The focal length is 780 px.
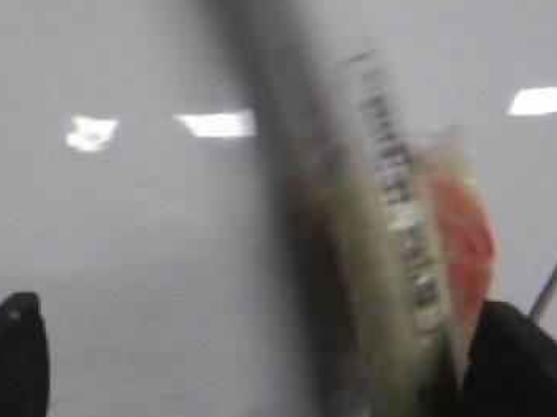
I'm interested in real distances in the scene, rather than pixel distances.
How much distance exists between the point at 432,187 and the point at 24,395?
6.8cm

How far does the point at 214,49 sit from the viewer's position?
0.125m

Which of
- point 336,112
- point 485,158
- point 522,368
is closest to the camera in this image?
point 522,368

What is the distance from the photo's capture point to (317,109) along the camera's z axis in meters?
0.121

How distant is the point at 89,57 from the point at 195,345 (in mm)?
52

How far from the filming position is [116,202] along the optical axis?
0.413ft

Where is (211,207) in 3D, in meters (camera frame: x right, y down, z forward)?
(-0.011, 0.000, 0.131)

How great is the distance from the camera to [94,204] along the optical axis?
0.410 feet

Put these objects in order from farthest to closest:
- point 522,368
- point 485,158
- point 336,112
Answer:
1. point 485,158
2. point 336,112
3. point 522,368

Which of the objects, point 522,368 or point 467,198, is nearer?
point 522,368

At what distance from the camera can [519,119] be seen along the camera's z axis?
0.479 feet

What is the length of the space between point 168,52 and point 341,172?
33 millimetres

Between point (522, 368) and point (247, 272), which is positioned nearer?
point (522, 368)

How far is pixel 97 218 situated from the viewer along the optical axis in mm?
126

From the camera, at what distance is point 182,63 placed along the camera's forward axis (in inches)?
4.86

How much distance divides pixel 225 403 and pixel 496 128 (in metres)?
0.070

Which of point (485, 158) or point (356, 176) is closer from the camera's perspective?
point (356, 176)

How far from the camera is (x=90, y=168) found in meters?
0.123

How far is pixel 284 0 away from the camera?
0.121 m

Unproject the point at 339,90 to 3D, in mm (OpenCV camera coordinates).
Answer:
(9, -18, 119)

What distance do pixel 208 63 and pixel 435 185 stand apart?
42mm

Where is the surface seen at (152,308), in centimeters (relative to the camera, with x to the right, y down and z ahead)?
(-2.1, 1.7, 13.2)
